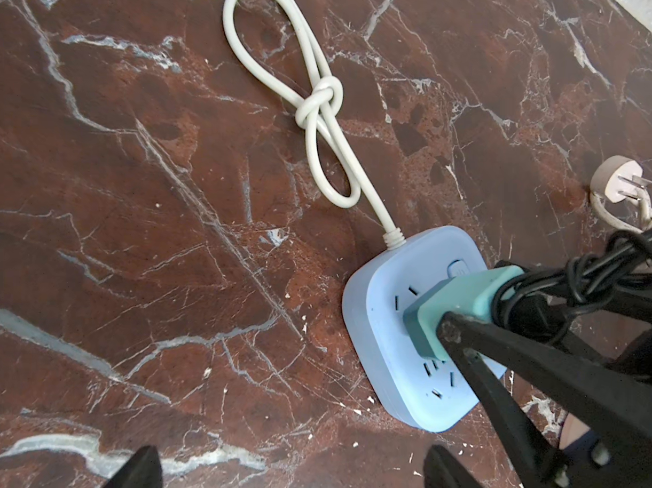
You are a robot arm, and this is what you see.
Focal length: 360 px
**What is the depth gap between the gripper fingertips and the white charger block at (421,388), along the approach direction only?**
The fingertips would draw level with the white charger block at (421,388) after a forward move of 8.5 cm.

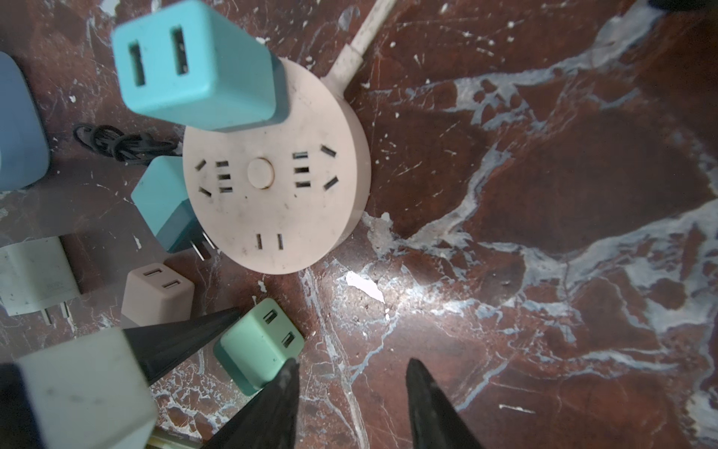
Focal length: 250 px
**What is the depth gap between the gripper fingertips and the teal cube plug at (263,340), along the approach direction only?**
The fingertips would draw level with the teal cube plug at (263,340) after a forward move of 4.5 cm.

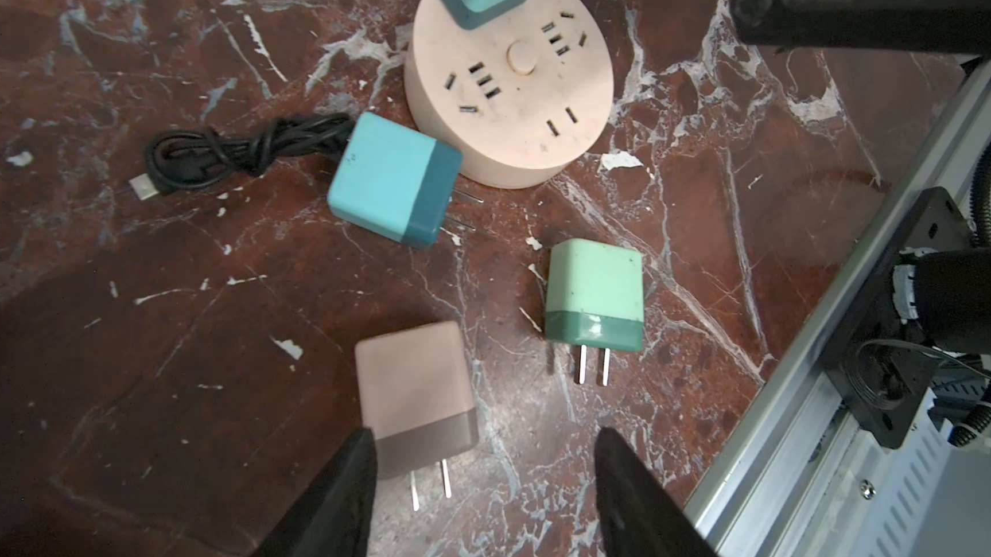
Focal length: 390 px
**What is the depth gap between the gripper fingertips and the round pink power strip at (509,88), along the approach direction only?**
The fingertips would draw level with the round pink power strip at (509,88) after a forward move of 12.1 cm.

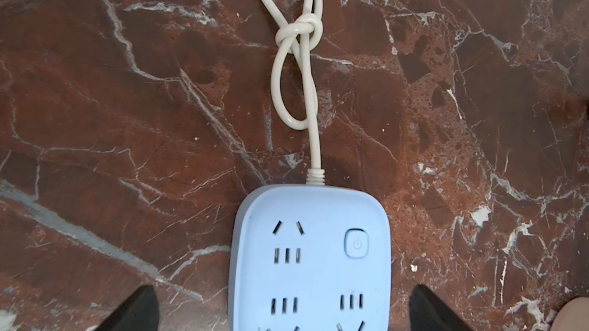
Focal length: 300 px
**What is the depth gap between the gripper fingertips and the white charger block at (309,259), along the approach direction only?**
The fingertips would draw level with the white charger block at (309,259) after a forward move of 5.9 cm.

